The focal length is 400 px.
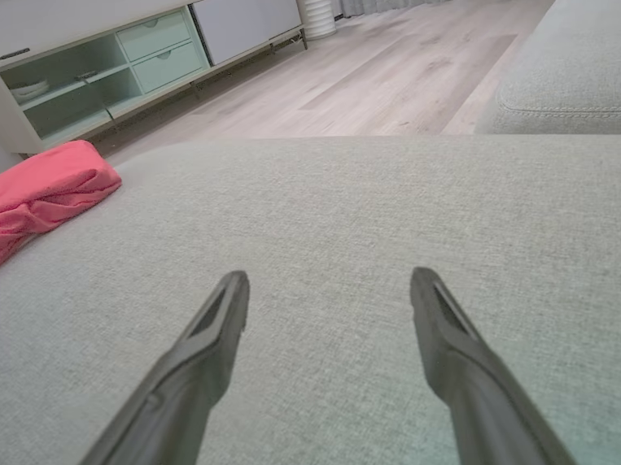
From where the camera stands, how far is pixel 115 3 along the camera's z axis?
7.087 feet

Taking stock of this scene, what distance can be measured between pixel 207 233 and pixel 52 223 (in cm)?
19.8

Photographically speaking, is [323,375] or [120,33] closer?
[323,375]

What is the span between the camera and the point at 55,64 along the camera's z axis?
1767mm

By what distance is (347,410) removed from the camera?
0.14 m

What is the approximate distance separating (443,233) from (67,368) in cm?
21.1

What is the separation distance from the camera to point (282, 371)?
0.547ft

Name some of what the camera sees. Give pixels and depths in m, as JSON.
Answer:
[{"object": "garment", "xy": [23, 206], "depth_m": 0.367}]

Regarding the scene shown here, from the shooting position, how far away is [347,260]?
214mm

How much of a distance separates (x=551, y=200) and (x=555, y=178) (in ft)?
0.08

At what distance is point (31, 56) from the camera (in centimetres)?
161.4

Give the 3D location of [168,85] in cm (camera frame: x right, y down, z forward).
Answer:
(-71.9, -74.2, 208.2)

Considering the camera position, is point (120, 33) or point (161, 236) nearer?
point (161, 236)

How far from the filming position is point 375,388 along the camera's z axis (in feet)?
0.49

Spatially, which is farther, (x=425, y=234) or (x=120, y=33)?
(x=120, y=33)

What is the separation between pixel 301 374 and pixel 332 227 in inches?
4.07

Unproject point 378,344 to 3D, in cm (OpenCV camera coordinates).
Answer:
(2.8, 4.7, 16.4)

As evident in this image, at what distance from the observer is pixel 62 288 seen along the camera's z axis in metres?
0.28
